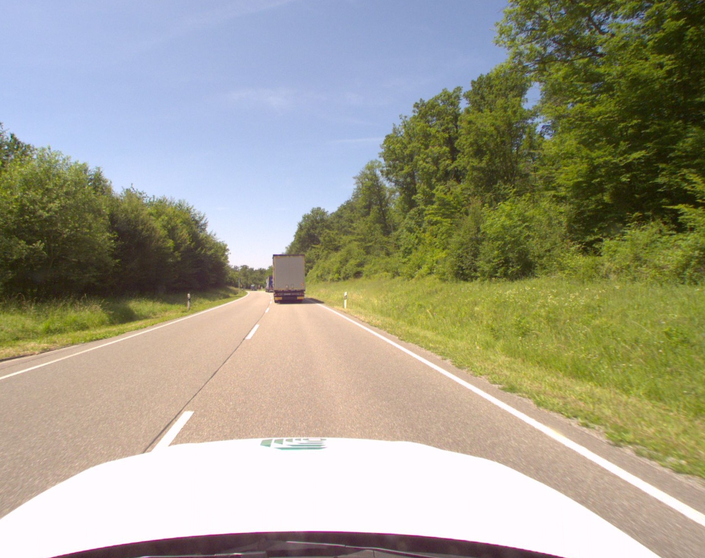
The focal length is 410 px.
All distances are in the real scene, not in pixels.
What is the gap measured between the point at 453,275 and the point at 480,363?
19.0 meters

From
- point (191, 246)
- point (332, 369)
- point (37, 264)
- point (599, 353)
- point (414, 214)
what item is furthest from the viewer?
point (191, 246)

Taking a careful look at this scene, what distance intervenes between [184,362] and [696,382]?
7.99m

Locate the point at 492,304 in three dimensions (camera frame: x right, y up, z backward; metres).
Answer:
(4.68, -0.87, -15.13)

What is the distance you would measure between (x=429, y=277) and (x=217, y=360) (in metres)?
25.0

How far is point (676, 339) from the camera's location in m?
8.54

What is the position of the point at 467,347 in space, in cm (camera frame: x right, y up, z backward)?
(267, -163, -1044)

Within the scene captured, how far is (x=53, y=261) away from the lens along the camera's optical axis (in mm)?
19742

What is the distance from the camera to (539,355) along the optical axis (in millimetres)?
8845

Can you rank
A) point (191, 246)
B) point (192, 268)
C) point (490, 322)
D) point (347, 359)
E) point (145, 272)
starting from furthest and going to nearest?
point (192, 268)
point (191, 246)
point (145, 272)
point (490, 322)
point (347, 359)

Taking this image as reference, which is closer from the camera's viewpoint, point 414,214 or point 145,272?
point 145,272

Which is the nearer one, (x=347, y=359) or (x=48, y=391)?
(x=48, y=391)

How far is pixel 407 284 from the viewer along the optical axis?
3285 centimetres

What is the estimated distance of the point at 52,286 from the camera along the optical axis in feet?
71.7

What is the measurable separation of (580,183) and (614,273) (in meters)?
7.00

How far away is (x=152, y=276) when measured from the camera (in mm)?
34640

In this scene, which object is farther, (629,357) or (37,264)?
(37,264)

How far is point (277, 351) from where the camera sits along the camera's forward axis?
9.17m

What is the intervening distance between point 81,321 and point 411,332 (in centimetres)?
1354

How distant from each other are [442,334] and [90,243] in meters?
18.9

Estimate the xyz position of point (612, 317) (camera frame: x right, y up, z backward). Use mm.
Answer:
(6072, -924, -10927)

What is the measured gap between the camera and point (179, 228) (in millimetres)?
42930

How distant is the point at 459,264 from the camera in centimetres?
2540
